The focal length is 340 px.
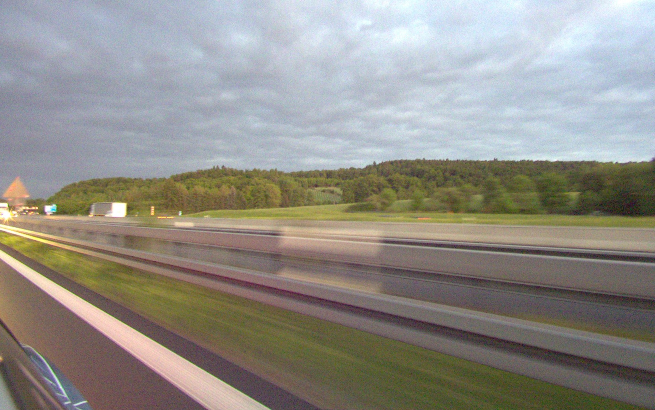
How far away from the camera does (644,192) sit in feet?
231

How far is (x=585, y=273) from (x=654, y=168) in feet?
346

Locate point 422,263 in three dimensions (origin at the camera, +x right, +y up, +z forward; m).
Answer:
(3.15, -1.81, 10.70)

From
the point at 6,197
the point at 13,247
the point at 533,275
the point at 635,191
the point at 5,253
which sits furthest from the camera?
the point at 635,191

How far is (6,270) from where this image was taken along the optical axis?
8.63 meters

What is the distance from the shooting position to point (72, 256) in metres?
9.58

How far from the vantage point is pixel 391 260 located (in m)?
11.4

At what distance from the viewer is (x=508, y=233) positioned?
53.4 ft

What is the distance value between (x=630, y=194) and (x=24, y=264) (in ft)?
346

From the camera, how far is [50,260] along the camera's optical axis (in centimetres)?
1026

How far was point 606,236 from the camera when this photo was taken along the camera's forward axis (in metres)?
13.9

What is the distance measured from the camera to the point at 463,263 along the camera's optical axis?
10341mm

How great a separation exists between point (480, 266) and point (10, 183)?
23.2m

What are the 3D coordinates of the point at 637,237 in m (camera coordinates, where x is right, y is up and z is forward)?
(12.29, -1.28, 13.27)

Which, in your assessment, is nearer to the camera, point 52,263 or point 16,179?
point 52,263

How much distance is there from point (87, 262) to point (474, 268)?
35.9 feet

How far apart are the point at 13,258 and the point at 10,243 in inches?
258

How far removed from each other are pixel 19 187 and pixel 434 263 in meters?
21.7

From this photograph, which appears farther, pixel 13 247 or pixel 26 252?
pixel 13 247

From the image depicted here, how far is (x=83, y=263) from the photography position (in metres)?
9.29

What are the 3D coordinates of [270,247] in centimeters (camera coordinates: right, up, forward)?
(-241, -197, 1578)

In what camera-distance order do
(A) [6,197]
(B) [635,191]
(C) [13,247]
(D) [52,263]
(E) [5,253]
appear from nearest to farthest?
(D) [52,263], (E) [5,253], (C) [13,247], (A) [6,197], (B) [635,191]

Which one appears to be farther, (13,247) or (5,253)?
(13,247)
